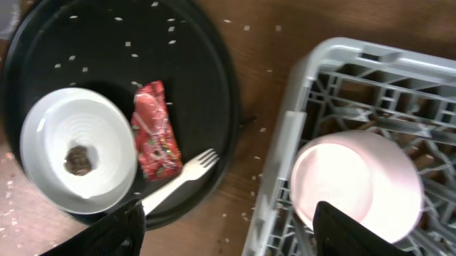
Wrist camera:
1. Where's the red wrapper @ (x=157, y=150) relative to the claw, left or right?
Left.
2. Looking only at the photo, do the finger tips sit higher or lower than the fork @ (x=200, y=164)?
The finger tips are lower in the photo.
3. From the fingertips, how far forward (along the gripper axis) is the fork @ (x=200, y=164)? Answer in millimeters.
Still 198 millimeters.
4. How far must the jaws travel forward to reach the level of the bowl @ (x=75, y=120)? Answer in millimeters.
249 millimeters or so.
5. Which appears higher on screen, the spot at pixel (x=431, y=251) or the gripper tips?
In the picture, the gripper tips appear higher than the spot at pixel (x=431, y=251).
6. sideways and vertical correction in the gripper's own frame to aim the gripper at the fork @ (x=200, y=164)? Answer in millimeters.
The sideways and vertical offset from the gripper's axis to the fork @ (x=200, y=164) is 37 millimeters left and 109 millimeters down.
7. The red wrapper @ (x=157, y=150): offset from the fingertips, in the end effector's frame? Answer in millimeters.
Go 97 millimeters left, 93 millimeters down and 210 millimeters forward.
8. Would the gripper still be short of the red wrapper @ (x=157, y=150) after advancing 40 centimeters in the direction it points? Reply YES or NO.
NO
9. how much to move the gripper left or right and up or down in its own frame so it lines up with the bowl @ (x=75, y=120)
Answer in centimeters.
The in-plane displacement from the gripper axis to the bowl @ (x=75, y=120) amounts to 23.2 centimeters left and 6.4 centimeters down.
